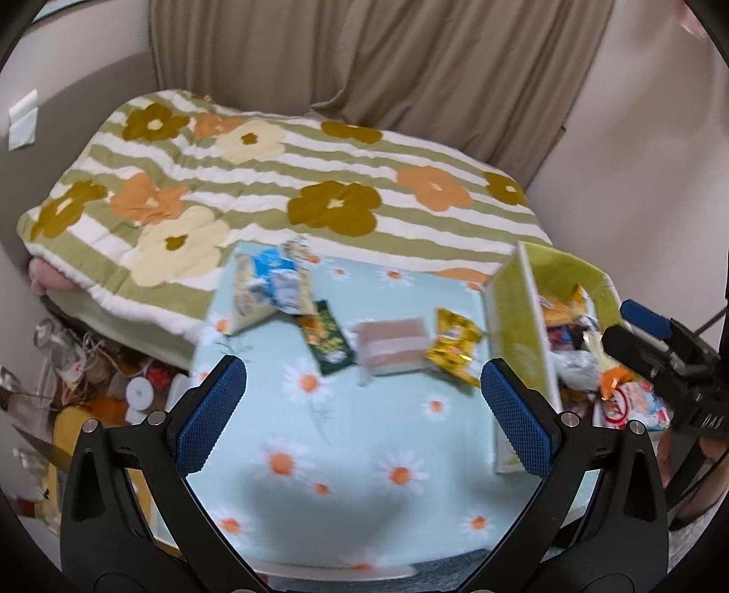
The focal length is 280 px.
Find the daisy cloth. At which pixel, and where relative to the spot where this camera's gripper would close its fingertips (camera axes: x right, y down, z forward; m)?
[364,456], offset (0.000, 0.175, 0.156)

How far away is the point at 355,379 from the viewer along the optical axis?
347mm

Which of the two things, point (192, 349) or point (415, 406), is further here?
point (192, 349)

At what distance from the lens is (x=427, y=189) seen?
1.00 metres

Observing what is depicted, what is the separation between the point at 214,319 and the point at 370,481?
0.958 feet

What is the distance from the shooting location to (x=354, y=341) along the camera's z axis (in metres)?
0.38

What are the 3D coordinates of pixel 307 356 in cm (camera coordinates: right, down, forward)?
(-7.5, 9.9, 35.2)

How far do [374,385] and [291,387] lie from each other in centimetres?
10.6

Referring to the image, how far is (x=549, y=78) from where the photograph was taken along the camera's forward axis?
0.91 metres

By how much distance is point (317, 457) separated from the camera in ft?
0.91

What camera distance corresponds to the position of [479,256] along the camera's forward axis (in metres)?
0.84

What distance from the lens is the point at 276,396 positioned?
1.018 ft

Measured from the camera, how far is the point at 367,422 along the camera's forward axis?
315mm

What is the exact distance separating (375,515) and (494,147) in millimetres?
1657

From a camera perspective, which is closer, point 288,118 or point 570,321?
point 570,321

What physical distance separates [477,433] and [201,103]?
1626mm

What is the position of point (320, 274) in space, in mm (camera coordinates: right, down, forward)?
(-70, -8, 436)
